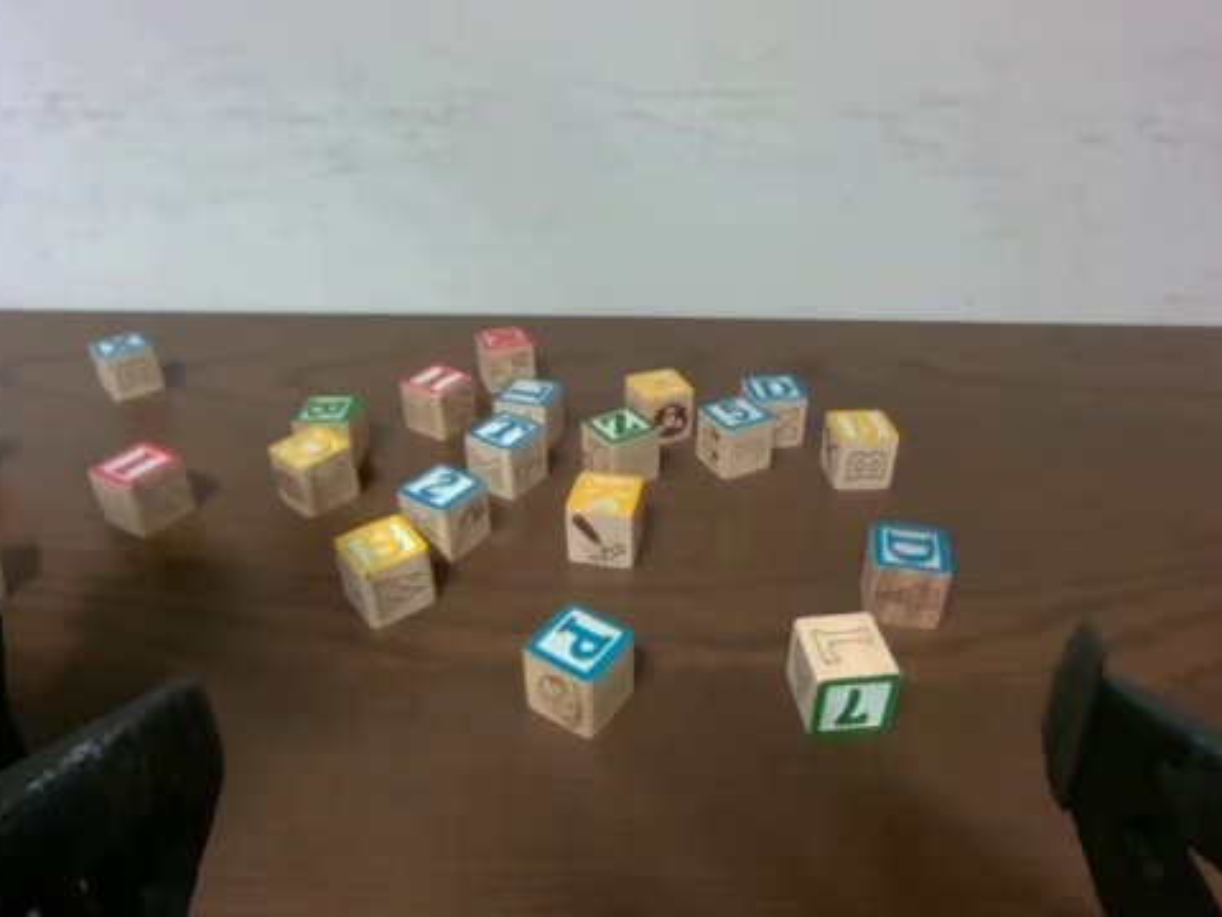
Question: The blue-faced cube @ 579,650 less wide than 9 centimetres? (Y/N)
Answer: Y

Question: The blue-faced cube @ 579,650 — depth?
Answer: 11.5 inches

